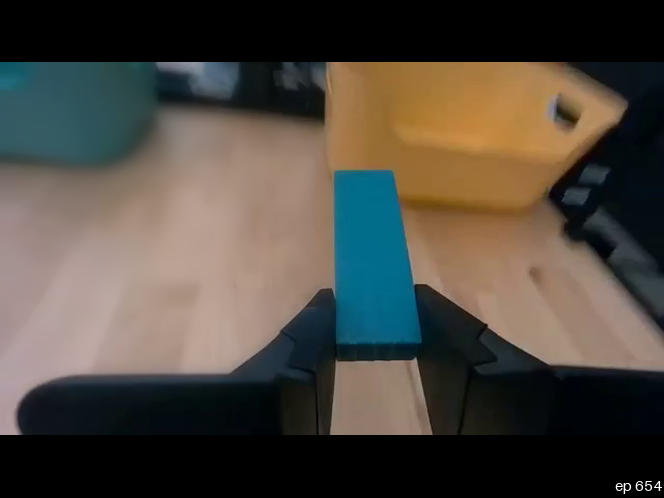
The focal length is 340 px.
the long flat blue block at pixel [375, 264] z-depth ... 10.1cm
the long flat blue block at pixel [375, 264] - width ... 2.2cm
